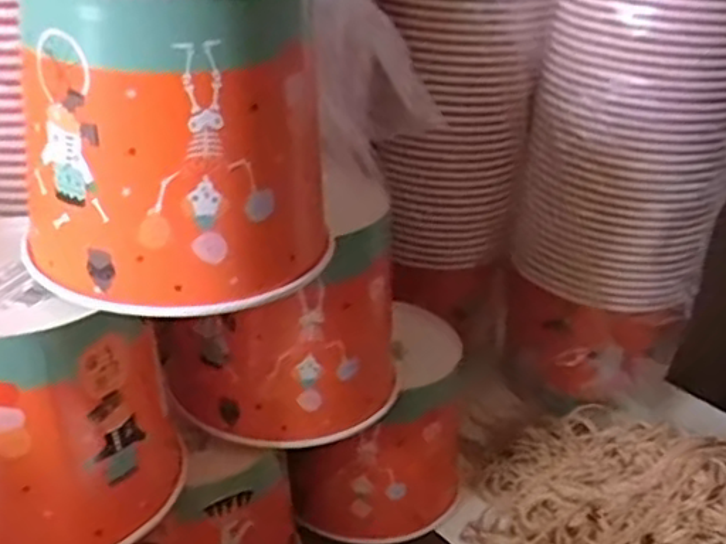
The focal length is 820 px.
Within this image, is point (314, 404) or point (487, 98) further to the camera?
point (487, 98)

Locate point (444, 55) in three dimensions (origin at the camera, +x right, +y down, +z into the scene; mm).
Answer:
(66, -175, 706)

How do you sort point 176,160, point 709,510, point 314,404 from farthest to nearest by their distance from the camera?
point 709,510 → point 314,404 → point 176,160

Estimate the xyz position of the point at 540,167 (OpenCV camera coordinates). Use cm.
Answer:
(15.3, -8.7, 73.5)

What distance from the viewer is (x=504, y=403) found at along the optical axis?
0.812m

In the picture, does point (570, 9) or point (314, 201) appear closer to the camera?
point (314, 201)

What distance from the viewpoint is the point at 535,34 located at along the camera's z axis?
692mm

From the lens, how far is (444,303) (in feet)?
2.627

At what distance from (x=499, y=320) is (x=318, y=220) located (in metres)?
0.401

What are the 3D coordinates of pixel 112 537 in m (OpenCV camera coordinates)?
(-0.134, 0.142, 0.423)

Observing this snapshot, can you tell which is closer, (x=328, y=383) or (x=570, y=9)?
(x=328, y=383)

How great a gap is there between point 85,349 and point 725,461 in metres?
0.481

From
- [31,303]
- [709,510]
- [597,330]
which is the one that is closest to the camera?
[31,303]

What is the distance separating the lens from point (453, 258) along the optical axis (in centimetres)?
77.2

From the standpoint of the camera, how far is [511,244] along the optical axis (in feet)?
2.512

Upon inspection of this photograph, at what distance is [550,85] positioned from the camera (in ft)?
2.324

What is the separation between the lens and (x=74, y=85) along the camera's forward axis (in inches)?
13.77

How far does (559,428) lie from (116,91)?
0.519 meters

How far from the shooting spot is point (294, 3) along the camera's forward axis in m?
0.384

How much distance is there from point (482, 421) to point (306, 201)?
0.446m

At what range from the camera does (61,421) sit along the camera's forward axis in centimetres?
38.4

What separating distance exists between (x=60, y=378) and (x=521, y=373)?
0.522 meters

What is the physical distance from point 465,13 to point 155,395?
0.406 metres
